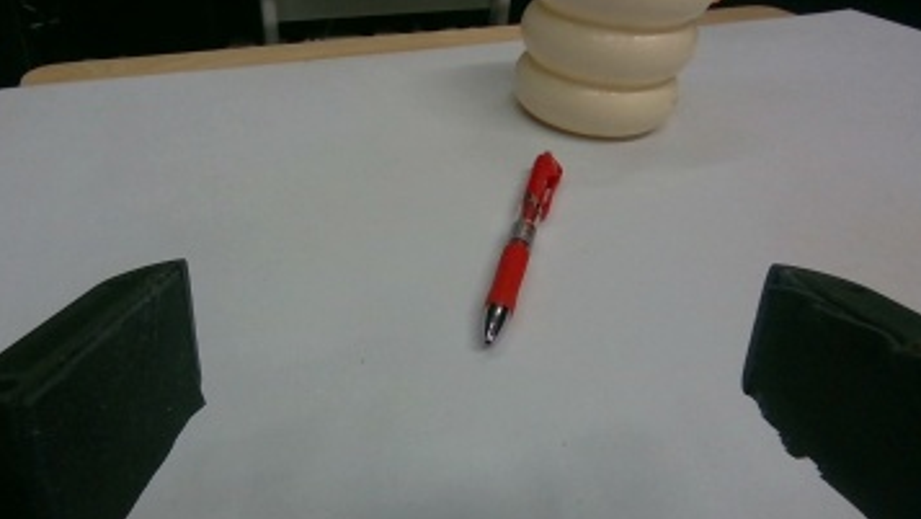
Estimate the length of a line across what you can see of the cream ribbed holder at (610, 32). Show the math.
Actual span ≈ 9.7 cm
Edge pixels: (521, 29), (693, 49)
Span in the image = √((693 − 521)² + (49 − 29)²) = 173 px
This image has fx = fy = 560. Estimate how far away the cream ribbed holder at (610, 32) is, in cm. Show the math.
Distance = focal length × actual span ÷ span in the image = 560 × 9.7 ÷ 173 = 31.4 cm
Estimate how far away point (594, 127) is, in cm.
33.2
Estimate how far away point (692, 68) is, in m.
0.449
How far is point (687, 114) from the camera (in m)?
0.382
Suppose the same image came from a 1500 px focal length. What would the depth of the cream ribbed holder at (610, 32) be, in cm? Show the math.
Distance = focal length × actual span ÷ span in the image = 1500 × 9.7 ÷ 173 = 84.1 cm
